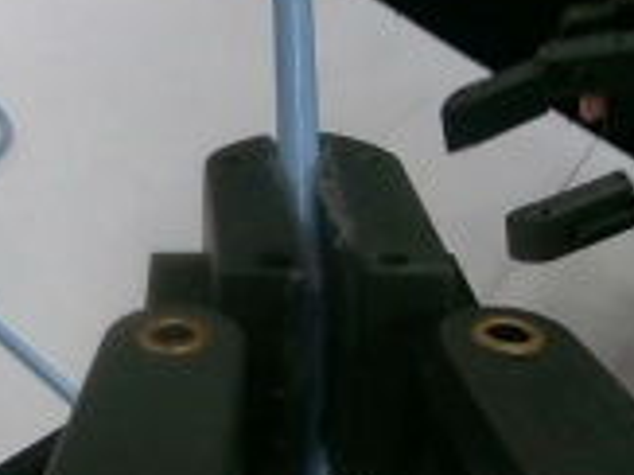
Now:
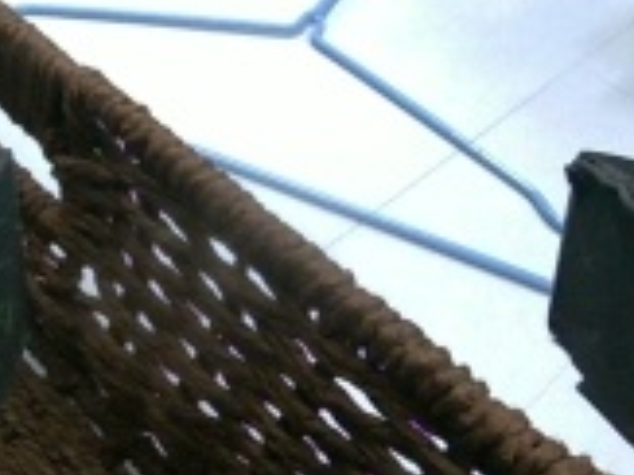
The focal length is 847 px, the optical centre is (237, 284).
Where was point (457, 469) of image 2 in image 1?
out of view
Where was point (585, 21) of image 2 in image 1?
hidden
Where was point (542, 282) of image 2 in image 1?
out of view
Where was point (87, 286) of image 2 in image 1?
out of view
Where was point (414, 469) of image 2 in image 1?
out of view
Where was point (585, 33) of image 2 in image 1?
hidden
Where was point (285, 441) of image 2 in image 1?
out of view
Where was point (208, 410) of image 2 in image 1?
out of view
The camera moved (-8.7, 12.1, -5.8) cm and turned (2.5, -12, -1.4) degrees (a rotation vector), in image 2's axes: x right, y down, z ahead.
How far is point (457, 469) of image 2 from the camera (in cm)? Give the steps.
Same point in image 1: out of view, so can't triangulate
Estimated depth ≈ 14.6 cm
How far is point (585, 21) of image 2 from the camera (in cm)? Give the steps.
Same point in image 1: hidden, so can't triangulate
Estimated depth ≈ 44.3 cm
